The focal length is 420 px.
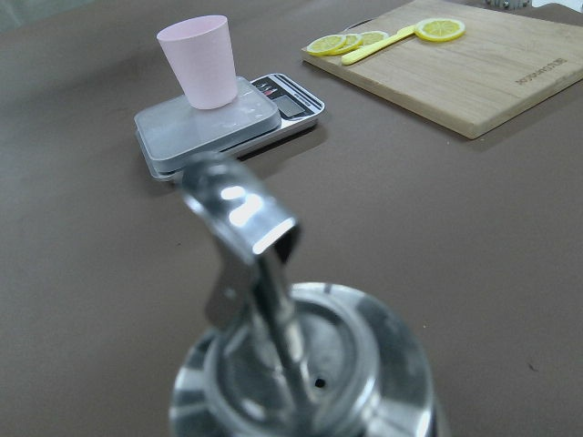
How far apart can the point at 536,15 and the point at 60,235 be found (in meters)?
0.650

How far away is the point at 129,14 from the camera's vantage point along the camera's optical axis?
1.119 meters

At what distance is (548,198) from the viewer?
0.325 meters

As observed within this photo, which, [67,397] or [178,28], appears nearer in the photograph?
[67,397]

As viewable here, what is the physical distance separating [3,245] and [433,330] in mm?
423

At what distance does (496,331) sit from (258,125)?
297mm

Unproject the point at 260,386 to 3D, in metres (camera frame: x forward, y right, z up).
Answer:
(0.159, -0.012, -0.064)

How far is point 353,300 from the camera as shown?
0.182 m

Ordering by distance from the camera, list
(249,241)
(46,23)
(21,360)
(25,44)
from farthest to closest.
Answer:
1. (46,23)
2. (25,44)
3. (21,360)
4. (249,241)

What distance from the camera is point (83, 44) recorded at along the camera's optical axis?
983mm

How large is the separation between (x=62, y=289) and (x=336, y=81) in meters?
0.402

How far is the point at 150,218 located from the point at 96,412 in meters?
0.193

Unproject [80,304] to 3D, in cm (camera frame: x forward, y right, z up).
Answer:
(34.5, -17.4, -7.2)

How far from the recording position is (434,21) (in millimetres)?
567

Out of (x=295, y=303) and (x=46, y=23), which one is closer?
(x=295, y=303)

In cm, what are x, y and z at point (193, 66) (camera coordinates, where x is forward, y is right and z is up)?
(43.5, -10.2, 15.5)

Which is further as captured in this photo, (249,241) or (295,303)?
(295,303)

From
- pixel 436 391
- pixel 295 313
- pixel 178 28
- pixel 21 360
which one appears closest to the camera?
pixel 295 313

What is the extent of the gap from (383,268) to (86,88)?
2.175ft

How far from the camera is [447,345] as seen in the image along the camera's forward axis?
25.4 cm

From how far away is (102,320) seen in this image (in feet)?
1.071

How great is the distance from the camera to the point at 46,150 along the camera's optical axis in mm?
583

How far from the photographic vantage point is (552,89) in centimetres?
41.9
